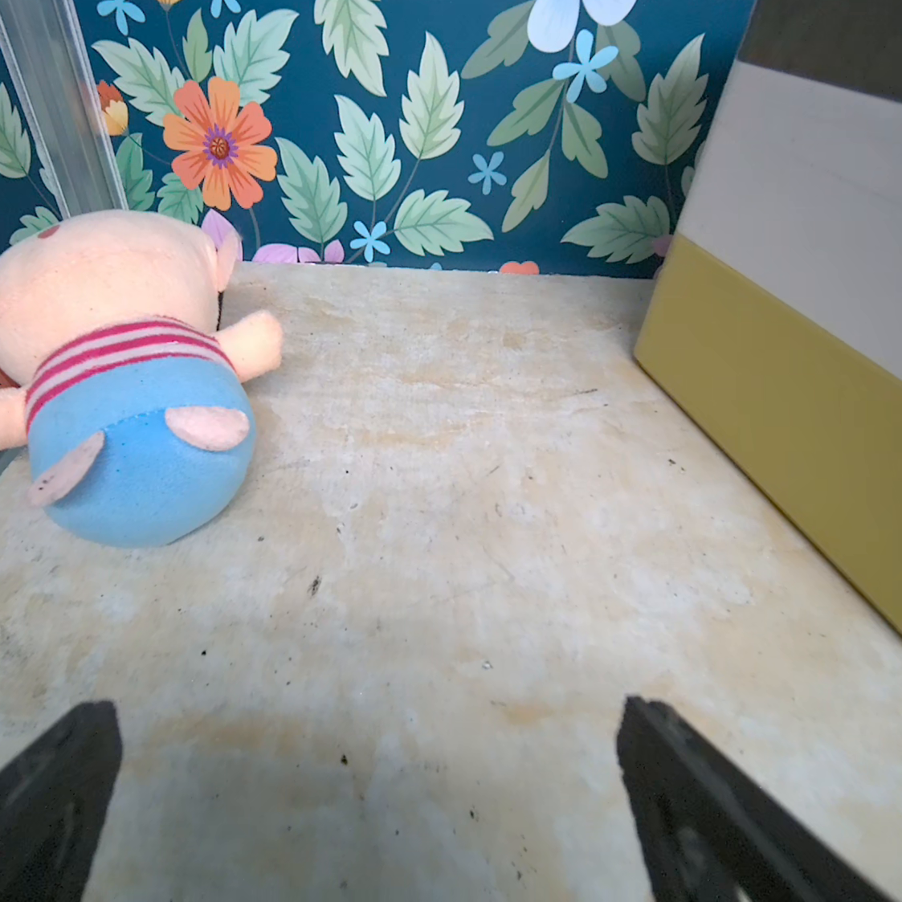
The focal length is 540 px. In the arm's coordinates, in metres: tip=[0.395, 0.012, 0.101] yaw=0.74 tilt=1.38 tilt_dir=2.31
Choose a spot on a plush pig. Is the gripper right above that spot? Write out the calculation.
Plush pig: at (128, 411)
Where the gripper would land: (379, 885)
Offset right in the picture ~ -0.089 m
Offset up in the picture ~ 0.111 m
Picture right, in the arm's axes = (cos(yaw), sin(yaw)) = (cos(0.74), sin(0.74)) = (0.738, 0.674)
Picture up, in the arm's axes = (-sin(yaw), cos(yaw)) = (-0.674, 0.738)
Move = offset right * picture right + offset up * picture up = -0.089 * (0.738, 0.674) + 0.111 * (-0.674, 0.738) = (-0.140, 0.022) m
Goal = tip + move = (0.395, 0.012) + (-0.140, 0.022) = (0.255, 0.034) m
Distance to move = sqrt((-0.140)**2 + 0.022**2) = 0.142 m
Lined up (within 0.02 m)? 0.142 >= 0.02, so no
